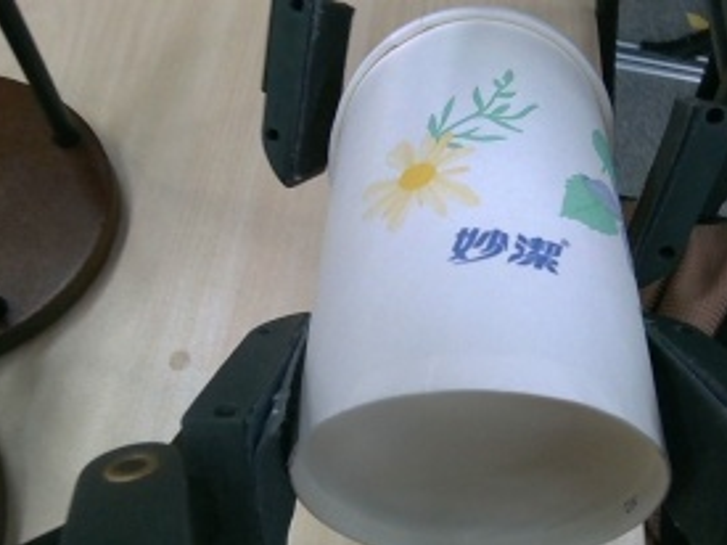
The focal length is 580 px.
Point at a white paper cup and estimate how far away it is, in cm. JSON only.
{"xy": [479, 456], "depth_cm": 7.1}
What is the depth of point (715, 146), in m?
0.11
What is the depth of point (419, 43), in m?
0.09
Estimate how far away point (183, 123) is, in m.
0.21
